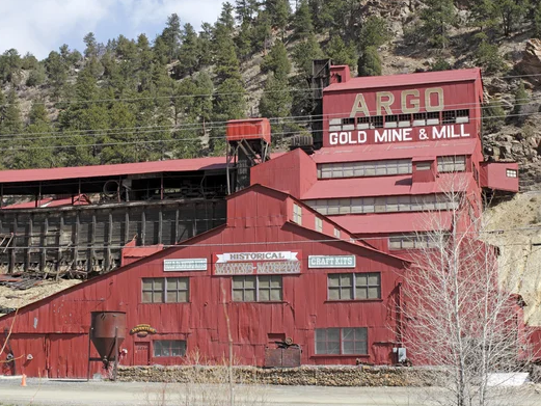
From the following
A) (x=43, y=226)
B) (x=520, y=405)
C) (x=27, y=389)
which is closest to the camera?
(x=520, y=405)

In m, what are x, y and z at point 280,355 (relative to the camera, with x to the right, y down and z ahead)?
(0.48, 7.00, 33.65)

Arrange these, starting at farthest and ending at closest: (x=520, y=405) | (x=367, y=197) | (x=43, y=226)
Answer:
(x=43, y=226) → (x=367, y=197) → (x=520, y=405)

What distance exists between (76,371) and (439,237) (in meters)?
21.7

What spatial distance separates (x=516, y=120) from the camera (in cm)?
7629

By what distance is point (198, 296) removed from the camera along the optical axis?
35.4 metres

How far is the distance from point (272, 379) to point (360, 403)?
6335mm

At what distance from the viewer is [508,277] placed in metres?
28.6

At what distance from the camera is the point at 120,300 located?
36.1 m

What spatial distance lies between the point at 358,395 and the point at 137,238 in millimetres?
32084

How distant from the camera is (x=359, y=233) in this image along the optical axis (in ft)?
156

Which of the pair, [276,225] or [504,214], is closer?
[276,225]

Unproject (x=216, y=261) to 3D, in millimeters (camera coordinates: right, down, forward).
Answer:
(-2617, 2818, 35531)

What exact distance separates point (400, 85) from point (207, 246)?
91.6ft

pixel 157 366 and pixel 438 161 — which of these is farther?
pixel 438 161

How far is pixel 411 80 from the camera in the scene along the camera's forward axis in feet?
192

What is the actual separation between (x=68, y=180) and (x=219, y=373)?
45342mm

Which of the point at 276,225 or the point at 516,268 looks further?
the point at 516,268

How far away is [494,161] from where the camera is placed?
200ft

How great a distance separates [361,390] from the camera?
28.8 meters

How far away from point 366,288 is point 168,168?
27.3m

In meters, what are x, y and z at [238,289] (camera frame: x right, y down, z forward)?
(-1.54, 4.14, 35.20)

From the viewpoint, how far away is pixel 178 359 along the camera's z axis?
1373 inches
